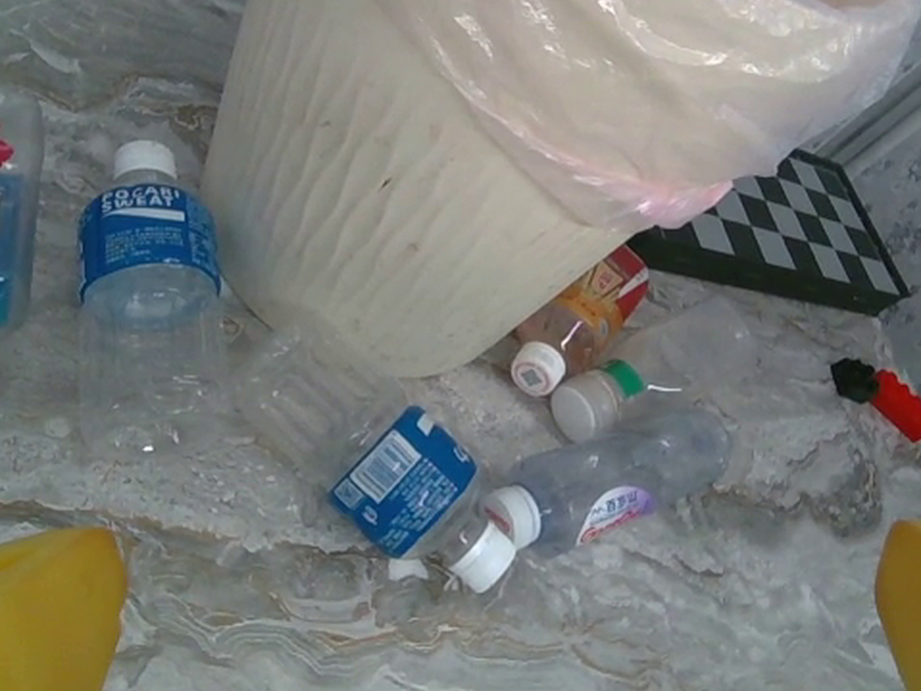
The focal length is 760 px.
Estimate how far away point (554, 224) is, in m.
0.317
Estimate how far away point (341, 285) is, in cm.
37.1
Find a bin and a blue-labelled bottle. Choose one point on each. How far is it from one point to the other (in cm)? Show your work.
Bin: at (420, 168), depth ≈ 29.9 cm
Blue-labelled bottle: at (410, 486), depth ≈ 34.6 cm
Gap across the image ≈ 13.8 cm
Depth gap = 34.6 - 29.9 = 4.7 cm
Distance = √(gap across the image² + depth gap²) = √(13.8² + 4.7²) = 14.6 cm
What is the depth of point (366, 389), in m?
0.360
